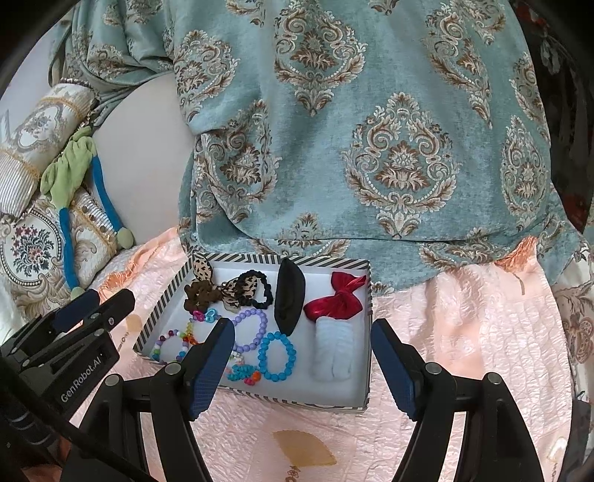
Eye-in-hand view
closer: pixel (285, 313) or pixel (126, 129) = pixel (285, 313)
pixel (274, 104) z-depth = 13 inches
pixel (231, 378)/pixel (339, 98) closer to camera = pixel (231, 378)
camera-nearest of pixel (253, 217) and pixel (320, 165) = pixel (320, 165)
